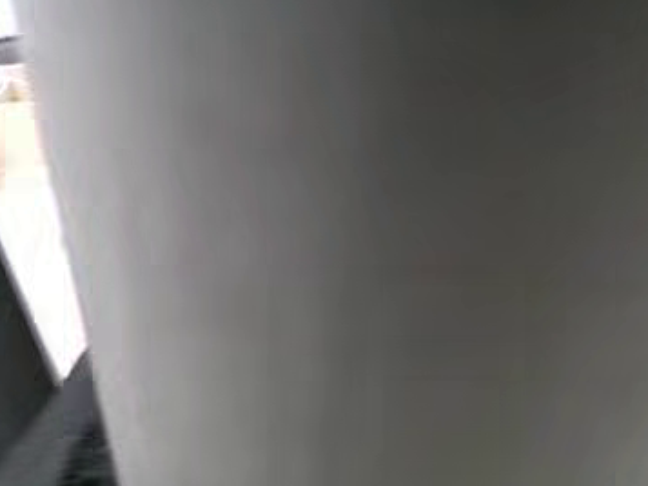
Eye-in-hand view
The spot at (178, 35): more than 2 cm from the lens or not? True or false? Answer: true
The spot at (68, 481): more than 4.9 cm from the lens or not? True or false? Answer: true
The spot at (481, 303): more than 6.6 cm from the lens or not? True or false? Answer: false
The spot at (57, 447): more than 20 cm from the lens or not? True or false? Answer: false
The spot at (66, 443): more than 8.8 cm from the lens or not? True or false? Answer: false
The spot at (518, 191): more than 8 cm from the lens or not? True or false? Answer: false
